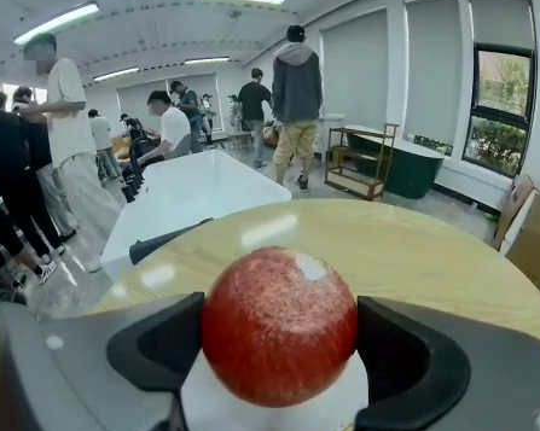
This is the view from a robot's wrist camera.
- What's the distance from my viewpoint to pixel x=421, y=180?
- 1.53 m
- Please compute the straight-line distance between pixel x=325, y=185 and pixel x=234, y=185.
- 1.23 m
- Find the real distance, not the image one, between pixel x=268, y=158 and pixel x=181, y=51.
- 3.62 m
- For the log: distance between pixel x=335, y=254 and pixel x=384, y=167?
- 1.93 m
